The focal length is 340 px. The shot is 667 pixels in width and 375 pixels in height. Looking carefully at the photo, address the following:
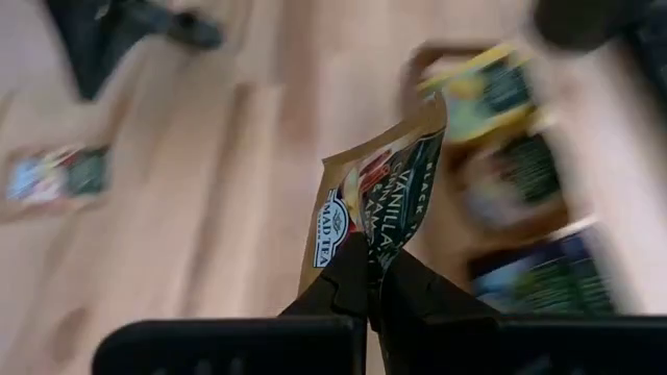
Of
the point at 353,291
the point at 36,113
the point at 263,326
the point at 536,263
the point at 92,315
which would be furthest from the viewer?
the point at 36,113

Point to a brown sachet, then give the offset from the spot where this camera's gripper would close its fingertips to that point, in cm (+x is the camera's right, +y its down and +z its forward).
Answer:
(377,213), offset (0.1, -1.1, -0.8)

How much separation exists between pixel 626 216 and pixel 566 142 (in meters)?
0.076

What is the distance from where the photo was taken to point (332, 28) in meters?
0.358

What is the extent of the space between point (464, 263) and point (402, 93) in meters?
0.170

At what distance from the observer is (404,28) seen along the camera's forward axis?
363 mm

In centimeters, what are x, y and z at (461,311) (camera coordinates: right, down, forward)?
(2.1, 2.2, 5.9)

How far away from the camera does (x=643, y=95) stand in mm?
332

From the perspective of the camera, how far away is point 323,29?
356 mm

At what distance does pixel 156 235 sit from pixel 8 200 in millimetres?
118

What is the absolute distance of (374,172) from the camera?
11.4 cm

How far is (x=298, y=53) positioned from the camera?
0.338 meters

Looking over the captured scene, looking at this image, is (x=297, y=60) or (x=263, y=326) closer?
(x=263, y=326)

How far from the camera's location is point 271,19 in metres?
0.360

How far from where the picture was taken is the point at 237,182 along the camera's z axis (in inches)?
10.55

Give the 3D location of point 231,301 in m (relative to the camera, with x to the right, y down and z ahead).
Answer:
(-0.072, 0.077, 0.226)

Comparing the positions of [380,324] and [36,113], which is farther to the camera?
[36,113]

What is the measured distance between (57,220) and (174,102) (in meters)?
0.129
